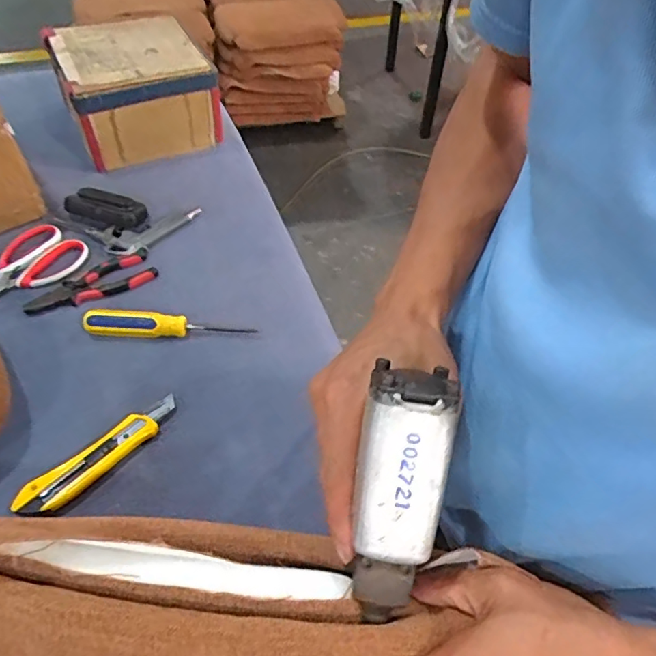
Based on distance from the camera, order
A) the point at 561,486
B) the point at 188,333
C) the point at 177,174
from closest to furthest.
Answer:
1. the point at 561,486
2. the point at 188,333
3. the point at 177,174

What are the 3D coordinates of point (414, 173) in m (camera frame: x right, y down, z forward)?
(0.308, -0.553, 1.894)

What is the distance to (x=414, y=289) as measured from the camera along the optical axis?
0.33 metres

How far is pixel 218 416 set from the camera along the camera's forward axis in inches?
22.32

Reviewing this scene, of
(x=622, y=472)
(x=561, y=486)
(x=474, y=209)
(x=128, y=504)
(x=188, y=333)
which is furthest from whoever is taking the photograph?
(x=188, y=333)

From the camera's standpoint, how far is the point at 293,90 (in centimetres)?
192.8

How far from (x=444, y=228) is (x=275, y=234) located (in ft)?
1.55

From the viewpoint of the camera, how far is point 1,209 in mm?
696

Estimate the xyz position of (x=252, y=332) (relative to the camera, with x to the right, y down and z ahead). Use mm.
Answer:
(-91, 5, 640)

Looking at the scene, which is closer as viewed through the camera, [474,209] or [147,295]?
[474,209]

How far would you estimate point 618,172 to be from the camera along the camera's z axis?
0.20 meters

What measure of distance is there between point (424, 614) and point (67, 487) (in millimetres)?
365

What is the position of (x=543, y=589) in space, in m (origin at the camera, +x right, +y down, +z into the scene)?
(0.110, 0.133, 0.275)

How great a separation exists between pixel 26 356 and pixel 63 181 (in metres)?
0.31

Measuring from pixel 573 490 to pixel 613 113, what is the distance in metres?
0.17

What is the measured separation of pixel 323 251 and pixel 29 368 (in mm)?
1320

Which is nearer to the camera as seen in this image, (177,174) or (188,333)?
(188,333)

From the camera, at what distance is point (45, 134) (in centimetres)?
89.4

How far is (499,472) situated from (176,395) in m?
0.38

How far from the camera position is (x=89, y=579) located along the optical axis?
11.18 inches

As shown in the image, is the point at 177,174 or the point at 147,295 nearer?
the point at 147,295

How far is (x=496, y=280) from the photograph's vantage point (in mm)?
300

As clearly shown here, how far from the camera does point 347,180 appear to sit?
2.02m
